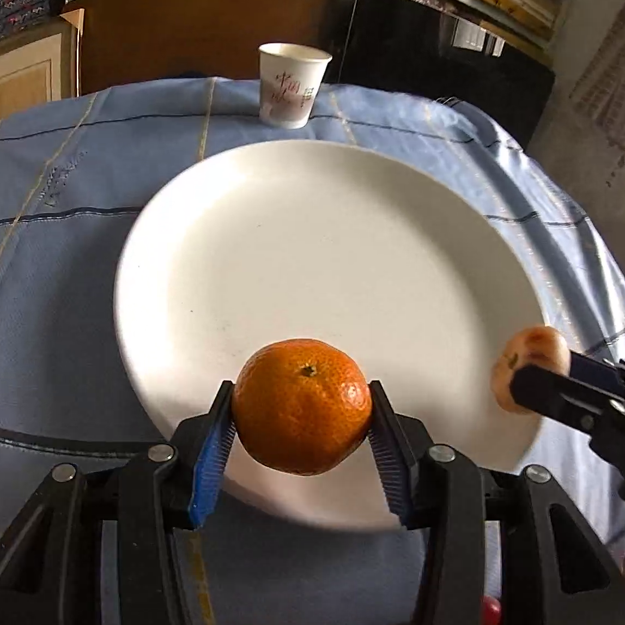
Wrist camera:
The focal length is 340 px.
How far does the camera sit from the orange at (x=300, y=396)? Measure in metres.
0.092 metres
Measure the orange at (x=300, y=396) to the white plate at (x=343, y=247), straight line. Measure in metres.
0.145 metres
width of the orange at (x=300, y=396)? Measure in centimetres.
4.3 centimetres
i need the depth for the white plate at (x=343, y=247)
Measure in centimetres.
21.8 centimetres
